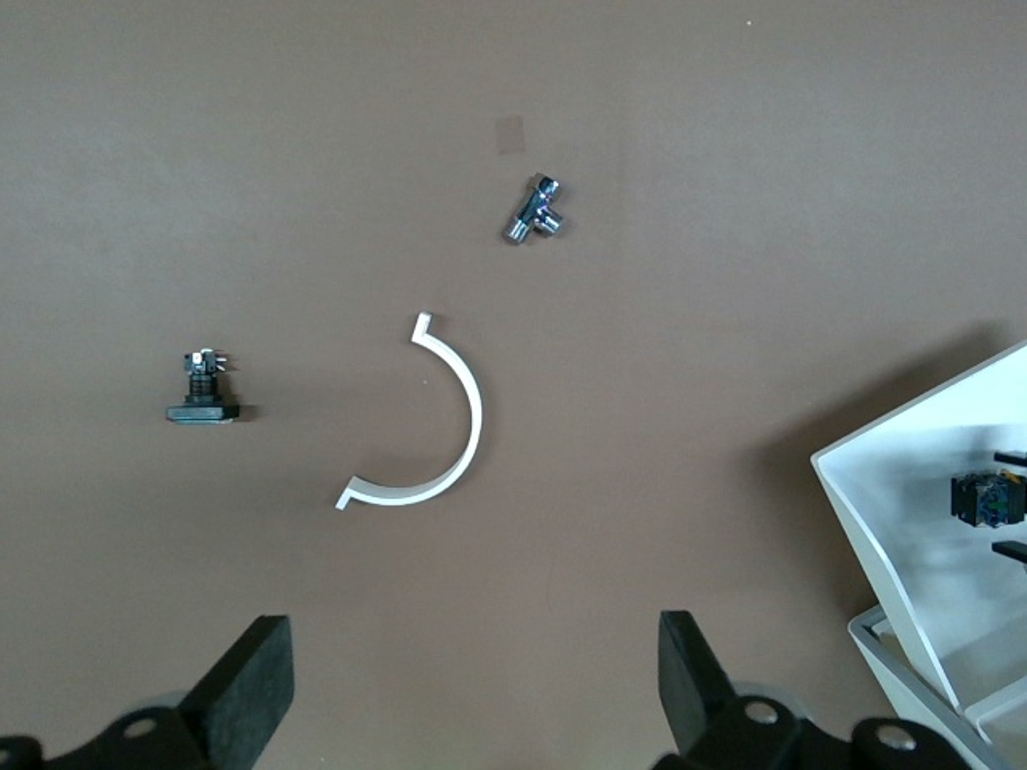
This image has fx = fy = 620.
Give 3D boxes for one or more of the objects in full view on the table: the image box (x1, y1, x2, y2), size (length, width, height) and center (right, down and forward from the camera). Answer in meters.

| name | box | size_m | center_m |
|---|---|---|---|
| chrome metal pipe fitting | [504, 173, 563, 244] | [0.060, 0.038, 0.016] | [0.022, -0.144, 0.528] |
| white curved plastic part | [335, 313, 483, 510] | [0.191, 0.094, 0.015] | [-0.079, 0.042, 0.561] |

